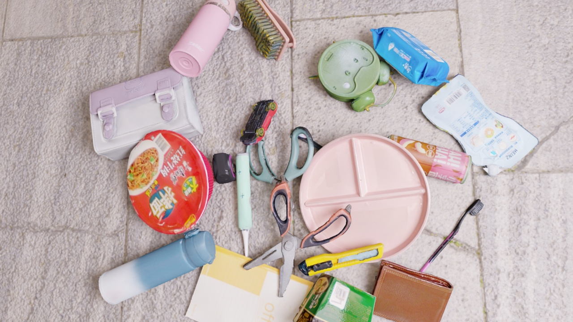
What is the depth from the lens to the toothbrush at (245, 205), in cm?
78.0
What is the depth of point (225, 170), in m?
0.768
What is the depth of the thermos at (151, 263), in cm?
75.1
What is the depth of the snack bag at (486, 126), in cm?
75.5
